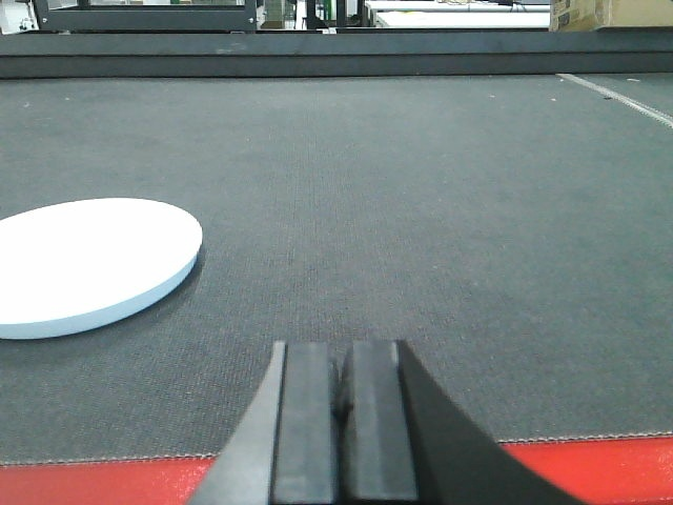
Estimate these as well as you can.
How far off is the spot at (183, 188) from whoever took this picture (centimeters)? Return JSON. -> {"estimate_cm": 55.1}
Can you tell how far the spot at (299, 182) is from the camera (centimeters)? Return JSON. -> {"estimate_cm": 56.7}
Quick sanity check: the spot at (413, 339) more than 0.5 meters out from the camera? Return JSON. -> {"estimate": false}
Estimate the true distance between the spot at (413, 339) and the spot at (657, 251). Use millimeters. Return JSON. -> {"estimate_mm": 236}
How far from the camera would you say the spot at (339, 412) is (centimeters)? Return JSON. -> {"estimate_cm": 9.6}
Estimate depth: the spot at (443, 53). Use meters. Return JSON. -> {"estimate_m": 1.033}
